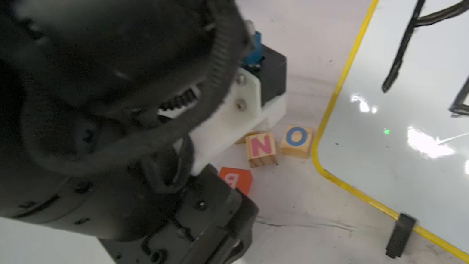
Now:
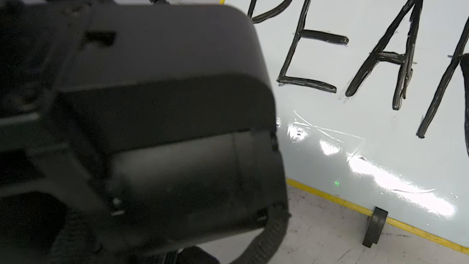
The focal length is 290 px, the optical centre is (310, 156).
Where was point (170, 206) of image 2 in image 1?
moved
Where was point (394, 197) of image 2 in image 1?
out of view
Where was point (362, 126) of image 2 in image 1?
out of view
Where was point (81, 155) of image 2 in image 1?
moved
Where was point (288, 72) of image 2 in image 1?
[467, 100]
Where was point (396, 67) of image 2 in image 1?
out of view
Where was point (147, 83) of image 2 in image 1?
moved
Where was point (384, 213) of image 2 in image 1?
out of view
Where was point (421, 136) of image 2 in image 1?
out of view
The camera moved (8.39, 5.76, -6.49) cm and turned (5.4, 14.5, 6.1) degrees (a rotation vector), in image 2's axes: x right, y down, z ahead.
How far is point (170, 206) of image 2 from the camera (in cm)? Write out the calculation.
Same point in image 1: it moved, so can't triangulate
Depth by eye ~ 7.8 cm
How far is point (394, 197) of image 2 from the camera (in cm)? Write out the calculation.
Same point in image 1: out of view, so can't triangulate
Depth by eye ~ 28.6 cm
